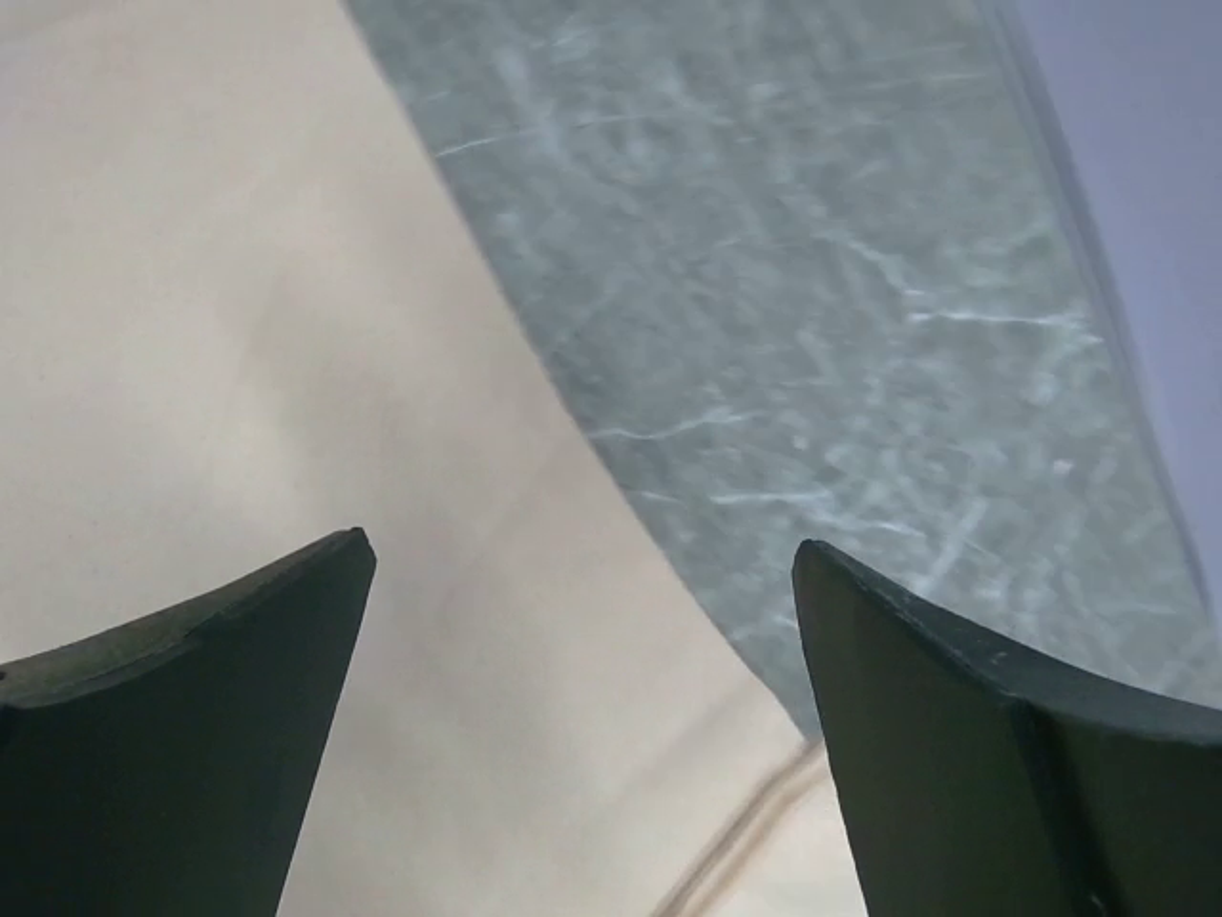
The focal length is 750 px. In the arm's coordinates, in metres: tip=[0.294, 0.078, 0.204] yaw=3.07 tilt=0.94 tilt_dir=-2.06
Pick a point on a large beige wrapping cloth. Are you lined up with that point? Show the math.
Large beige wrapping cloth: pixel (264, 352)
Where the gripper would land, going straight down: (373, 483)
Gap right in the picture: about -0.043 m
Gap up in the picture: about 0.054 m
Picture right, in the arm's axes = (cos(yaw), sin(yaw)) = (cos(3.07), sin(3.07)) = (-0.997, 0.072)
Picture up, in the arm's axes = (-sin(yaw), cos(yaw)) = (-0.072, -0.997)
Move = gap right * picture right + gap up * picture up = -0.043 * (-0.997, 0.072) + 0.054 * (-0.072, -0.997) = (0.039, -0.057) m
New position = tip + move = (0.294, 0.078) + (0.039, -0.057) = (0.333, 0.021) m
Length of the move = sqrt(0.039^2 + (-0.057)^2) = 0.069 m
Lined up (within 0.02 m)? 0.069 >= 0.02, so no
